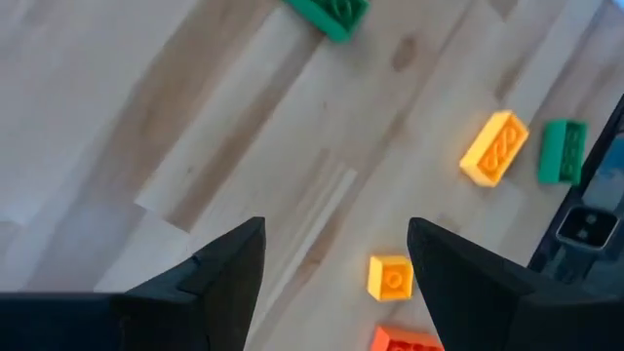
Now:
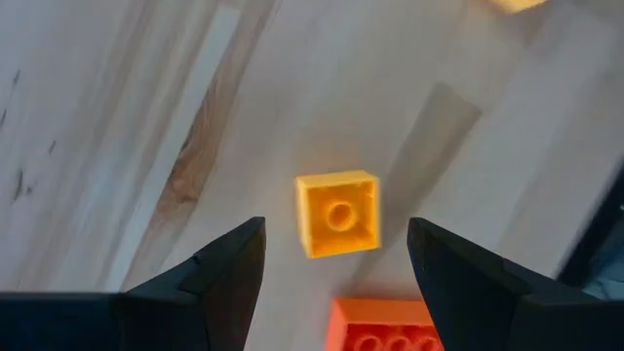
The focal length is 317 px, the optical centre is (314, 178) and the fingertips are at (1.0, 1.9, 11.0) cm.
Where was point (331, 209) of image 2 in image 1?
[391, 275]
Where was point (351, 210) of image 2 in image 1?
[399, 277]
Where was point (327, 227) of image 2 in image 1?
[387, 285]
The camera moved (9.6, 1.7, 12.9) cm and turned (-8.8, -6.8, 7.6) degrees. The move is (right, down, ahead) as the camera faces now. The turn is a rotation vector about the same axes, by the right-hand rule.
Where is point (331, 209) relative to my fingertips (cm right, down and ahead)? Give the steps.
Match in image 1: (391, 275)
Lens distortion: small
With the camera's turn undone = (391, 275) rotated by (8.8, 6.8, -7.6) degrees = (438, 213)
Disparity in x = 438 − 331 = 107 px
Pixels from centre = 438 − 314 = 124 px
Depth = (focal length × move right − pixels from centre × move ahead) ÷ disparity = (317 × 9.6 − 124 × 12.9) ÷ 107 = (3043.2 − 1599.6) ÷ 107 = 1443.6 ÷ 107 = 13.5 cm
Right of the camera = (x − centre x) × depth ÷ focal length = (331 − 314) × 13.5 ÷ 317 = 0.7 cm
Down from the camera = (y − centre y) × depth ÷ focal length = (209 − 178) × 13.5 ÷ 317 = 1.3 cm
From the fingertips = (right, down, depth) − fingertips = (0.7, 1.3, 13.5) − (1.0, 1.9, 11.0) = (-0.3, -0.6, 2.5) cm
Would closing now pinch that exact spot? no
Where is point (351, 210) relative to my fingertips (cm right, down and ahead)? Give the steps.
Match in image 1: (399, 277)
Lens distortion: small
With the camera's turn undone = (399, 277) rotated by (8.8, 6.8, -7.6) degrees = (447, 214)
Disparity in x = 447 − 351 = 96 px
Pixels from centre = 447 − 314 = 133 px
Depth = (focal length × move right − pixels from centre × move ahead) ÷ disparity = (317 × 9.6 − 133 × 12.9) ÷ 96 = (3043.2 − 1715.7) ÷ 96 = 1327.5 ÷ 96 = 13.8 cm
Right of the camera = (x − centre x) × depth ÷ focal length = (351 − 314) × 13.8 ÷ 317 = 1.6 cm
Down from the camera = (y − centre y) × depth ÷ focal length = (210 − 178) × 13.8 ÷ 317 = 1.4 cm
From the fingertips = (right, down, depth) − fingertips = (1.6, 1.4, 13.8) − (1.0, 1.9, 11.0) = (0.6, -0.5, 2.8) cm
Would closing now pinch that exact spot? no
